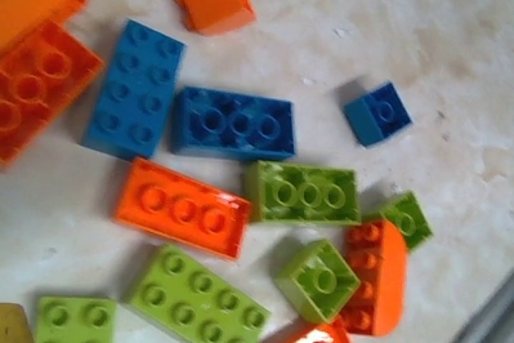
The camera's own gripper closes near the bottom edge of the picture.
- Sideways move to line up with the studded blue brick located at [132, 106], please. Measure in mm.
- left by 71 millimetres
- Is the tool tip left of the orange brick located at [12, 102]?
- no
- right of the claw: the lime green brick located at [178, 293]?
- no
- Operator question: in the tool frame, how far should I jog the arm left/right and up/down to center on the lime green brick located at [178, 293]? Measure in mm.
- left by 47 millimetres and down by 86 millimetres
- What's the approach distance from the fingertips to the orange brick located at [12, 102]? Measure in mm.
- about 130 millimetres
